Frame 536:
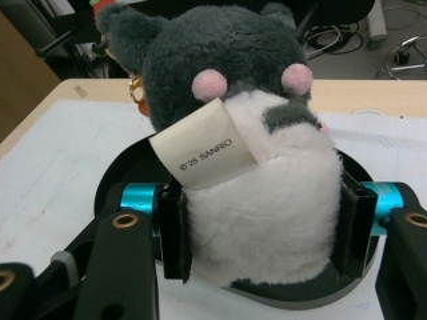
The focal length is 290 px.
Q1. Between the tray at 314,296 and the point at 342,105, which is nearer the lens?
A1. I'd say the tray at 314,296.

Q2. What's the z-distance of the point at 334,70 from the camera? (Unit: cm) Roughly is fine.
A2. That's 134 cm.

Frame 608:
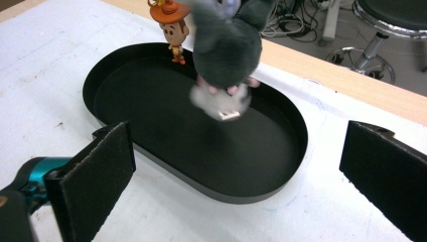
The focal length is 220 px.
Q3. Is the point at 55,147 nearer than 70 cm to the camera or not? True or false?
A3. True.

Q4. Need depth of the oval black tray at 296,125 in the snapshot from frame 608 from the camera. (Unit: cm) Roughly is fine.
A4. Maybe 27 cm.

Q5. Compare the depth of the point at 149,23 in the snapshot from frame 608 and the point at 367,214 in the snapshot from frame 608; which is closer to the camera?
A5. The point at 367,214 in the snapshot from frame 608 is closest.

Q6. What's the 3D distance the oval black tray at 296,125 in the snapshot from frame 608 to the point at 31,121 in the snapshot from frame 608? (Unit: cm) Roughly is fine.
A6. Around 34 cm, point to point.

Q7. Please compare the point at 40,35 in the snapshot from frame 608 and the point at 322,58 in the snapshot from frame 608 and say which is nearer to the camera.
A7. That's the point at 40,35 in the snapshot from frame 608.

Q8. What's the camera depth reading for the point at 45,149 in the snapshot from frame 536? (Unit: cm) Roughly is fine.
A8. Maybe 49 cm.

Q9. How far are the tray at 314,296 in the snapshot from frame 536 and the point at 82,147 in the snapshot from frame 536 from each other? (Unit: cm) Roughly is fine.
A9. It comes to 39 cm.

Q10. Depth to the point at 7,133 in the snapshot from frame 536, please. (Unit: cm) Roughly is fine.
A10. Depth: 165 cm.

